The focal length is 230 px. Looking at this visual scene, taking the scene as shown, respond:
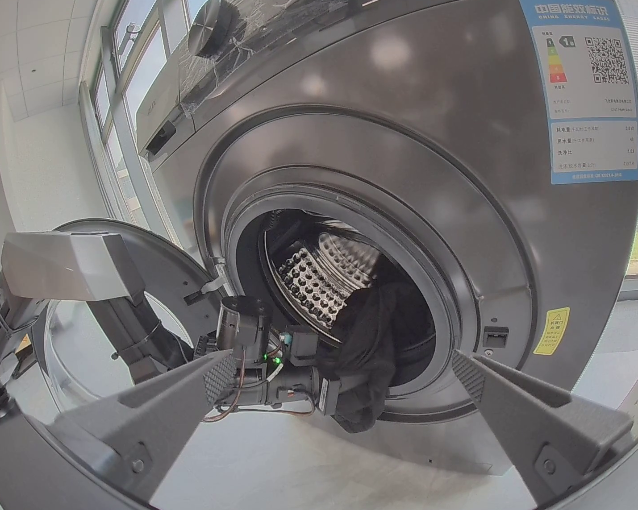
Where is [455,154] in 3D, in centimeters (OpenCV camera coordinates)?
(8.1, -5.9, 11.6)

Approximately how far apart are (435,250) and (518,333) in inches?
4.14

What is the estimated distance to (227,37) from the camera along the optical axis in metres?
0.142

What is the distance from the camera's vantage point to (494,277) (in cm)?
14.2

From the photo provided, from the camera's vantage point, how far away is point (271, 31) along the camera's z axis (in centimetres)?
12.3

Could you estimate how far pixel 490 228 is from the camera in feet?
0.417

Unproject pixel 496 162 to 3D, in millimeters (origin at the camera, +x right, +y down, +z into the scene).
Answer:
(102, -52, 104)

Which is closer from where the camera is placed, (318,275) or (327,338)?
(327,338)

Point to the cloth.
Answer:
(370,349)

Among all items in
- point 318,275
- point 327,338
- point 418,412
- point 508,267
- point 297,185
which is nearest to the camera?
point 508,267

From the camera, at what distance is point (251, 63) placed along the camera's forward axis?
0.487 feet

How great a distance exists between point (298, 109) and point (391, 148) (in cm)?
7.8

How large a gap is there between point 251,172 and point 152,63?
2141 millimetres

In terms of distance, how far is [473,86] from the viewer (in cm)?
9.0

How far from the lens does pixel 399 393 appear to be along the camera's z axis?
0.900ft

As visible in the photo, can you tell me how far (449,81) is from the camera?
95 mm

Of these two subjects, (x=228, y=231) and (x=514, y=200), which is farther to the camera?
(x=228, y=231)

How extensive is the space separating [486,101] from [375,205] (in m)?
0.102
